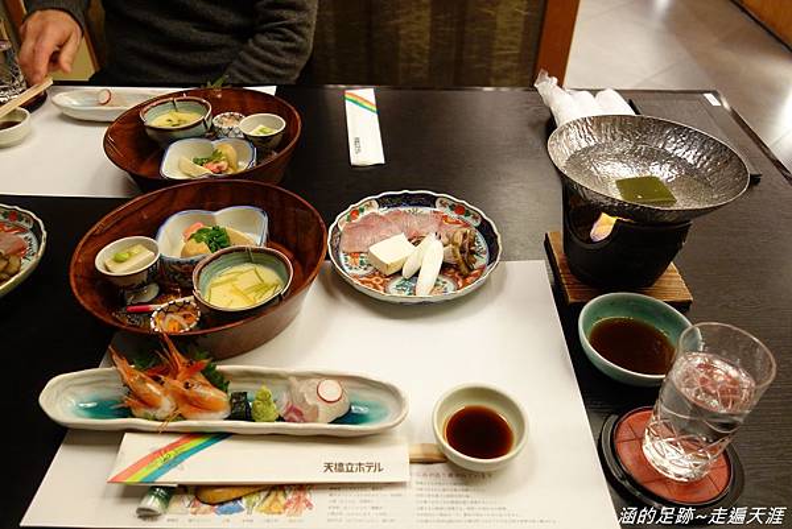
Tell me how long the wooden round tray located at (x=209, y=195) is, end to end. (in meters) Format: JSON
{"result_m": 0.213}
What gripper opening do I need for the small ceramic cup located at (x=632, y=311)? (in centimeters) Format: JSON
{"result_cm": 8.2}
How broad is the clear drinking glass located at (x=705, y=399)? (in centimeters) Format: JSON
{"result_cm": 5.7}
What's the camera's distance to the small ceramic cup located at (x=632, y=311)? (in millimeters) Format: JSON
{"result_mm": 639}
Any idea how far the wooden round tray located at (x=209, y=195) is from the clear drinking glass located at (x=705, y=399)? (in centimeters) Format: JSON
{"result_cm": 43.7}
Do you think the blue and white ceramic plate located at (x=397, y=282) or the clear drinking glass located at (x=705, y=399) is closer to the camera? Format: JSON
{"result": "clear drinking glass"}
